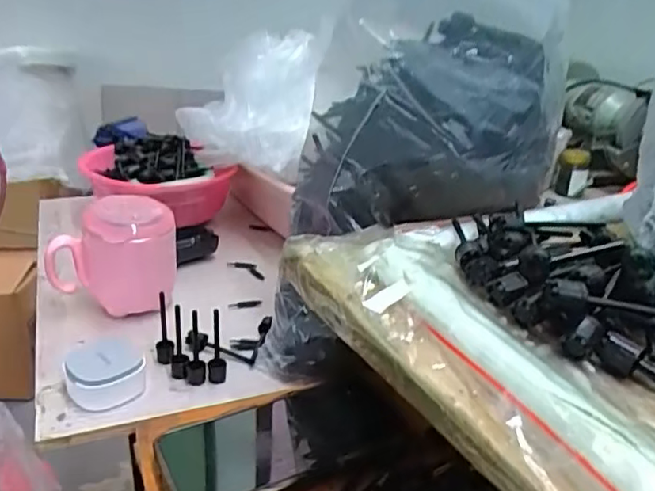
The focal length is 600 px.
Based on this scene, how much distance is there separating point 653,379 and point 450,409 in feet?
0.300

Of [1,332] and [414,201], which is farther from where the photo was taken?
[1,332]

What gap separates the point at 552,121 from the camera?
454mm

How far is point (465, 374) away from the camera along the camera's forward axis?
25.1cm

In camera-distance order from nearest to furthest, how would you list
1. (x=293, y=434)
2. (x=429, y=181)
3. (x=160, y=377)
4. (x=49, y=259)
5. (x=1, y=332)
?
(x=429, y=181), (x=160, y=377), (x=49, y=259), (x=293, y=434), (x=1, y=332)

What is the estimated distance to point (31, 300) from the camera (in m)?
1.352

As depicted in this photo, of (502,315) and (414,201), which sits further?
(414,201)

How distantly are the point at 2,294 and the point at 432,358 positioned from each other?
136.2 centimetres

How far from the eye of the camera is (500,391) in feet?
0.775

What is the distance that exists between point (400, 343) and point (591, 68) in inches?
36.95

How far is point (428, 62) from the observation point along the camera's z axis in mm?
428

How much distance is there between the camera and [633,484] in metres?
0.186

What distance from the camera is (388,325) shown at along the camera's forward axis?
292 mm

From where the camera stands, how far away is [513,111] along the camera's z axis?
416 millimetres

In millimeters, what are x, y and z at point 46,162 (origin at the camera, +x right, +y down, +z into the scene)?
(-702, -207, 1506)

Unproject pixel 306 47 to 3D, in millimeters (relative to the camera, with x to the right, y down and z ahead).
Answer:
(-22, -207, 633)

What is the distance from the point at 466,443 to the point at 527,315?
0.243ft

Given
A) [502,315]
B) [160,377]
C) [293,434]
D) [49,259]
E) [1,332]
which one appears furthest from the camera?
[1,332]

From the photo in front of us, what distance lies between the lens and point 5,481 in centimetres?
90.1

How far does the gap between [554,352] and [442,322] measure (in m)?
0.050

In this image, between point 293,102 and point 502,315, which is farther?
point 293,102

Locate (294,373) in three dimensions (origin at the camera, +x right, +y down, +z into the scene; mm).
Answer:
(-26, 102, 479)

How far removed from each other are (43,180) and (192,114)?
1079 mm
